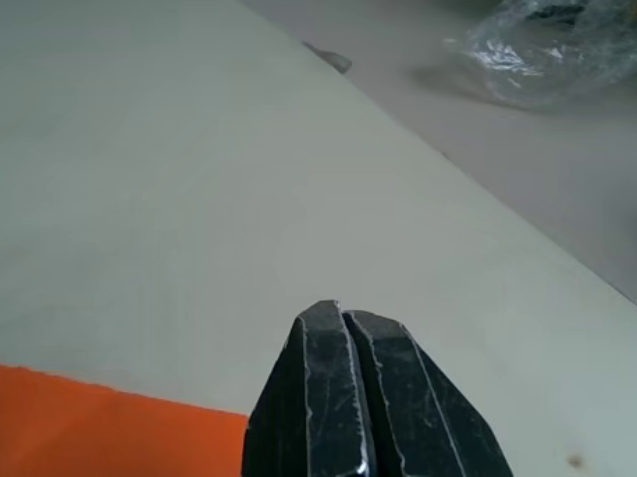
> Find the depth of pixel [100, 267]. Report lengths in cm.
Approx. 17.3 cm
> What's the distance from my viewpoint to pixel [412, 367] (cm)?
Approx. 7.3 cm
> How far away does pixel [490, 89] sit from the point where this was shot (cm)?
Approx. 27.6 cm
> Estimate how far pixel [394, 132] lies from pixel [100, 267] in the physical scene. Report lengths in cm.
Approx. 14.0 cm
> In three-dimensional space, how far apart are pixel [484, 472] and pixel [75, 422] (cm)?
Approx. 10.9 cm
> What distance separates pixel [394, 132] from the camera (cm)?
Approx. 24.7 cm
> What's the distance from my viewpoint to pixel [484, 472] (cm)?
Approx. 6.0 cm
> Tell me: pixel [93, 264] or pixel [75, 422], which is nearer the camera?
Pixel [75, 422]
